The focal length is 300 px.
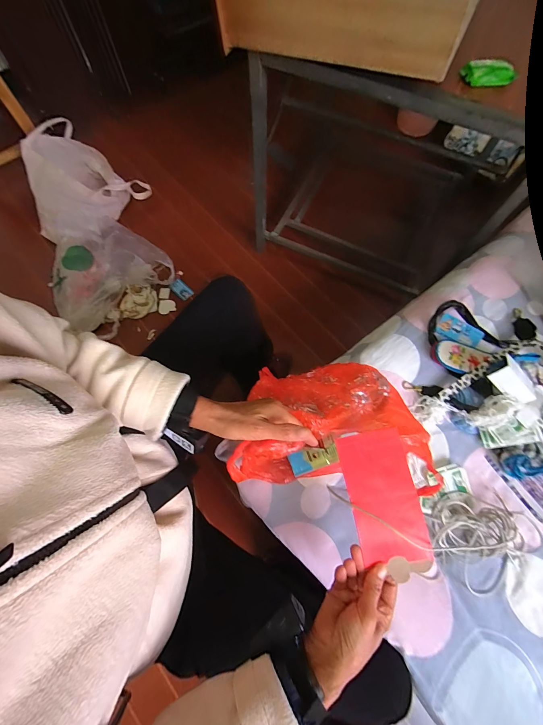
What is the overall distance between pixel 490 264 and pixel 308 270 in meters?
0.567

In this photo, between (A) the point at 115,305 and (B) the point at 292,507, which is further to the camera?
(A) the point at 115,305

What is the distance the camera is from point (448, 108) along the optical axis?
1.757 feet

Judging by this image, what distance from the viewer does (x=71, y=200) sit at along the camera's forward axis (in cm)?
97.6

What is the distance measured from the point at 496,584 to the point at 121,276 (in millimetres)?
1173

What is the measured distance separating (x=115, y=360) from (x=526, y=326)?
724mm

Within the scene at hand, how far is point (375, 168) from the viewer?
1.090 metres

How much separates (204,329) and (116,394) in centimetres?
32.1

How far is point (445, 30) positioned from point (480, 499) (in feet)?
2.410

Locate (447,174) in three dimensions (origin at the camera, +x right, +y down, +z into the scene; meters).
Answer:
(0.647, -0.688, 1.086)

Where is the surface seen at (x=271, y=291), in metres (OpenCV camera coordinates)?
(0.001, -0.266, 1.107)

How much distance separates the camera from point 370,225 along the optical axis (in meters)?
1.251

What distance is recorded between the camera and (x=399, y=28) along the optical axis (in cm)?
44.9

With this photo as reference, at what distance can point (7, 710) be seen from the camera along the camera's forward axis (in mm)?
133

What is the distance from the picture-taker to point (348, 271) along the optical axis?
1.037m

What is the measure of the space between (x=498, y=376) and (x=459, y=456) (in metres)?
0.152

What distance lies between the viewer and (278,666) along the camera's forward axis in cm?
30.7

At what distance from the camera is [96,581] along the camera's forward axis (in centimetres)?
17.9

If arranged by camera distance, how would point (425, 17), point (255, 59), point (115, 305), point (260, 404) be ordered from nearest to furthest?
1. point (260, 404)
2. point (425, 17)
3. point (255, 59)
4. point (115, 305)

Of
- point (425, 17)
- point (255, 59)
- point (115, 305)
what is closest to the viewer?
point (425, 17)

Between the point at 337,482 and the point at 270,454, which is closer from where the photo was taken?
the point at 270,454

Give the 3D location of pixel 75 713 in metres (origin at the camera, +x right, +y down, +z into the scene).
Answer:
(-0.098, 0.176, 0.148)

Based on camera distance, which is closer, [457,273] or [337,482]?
[337,482]
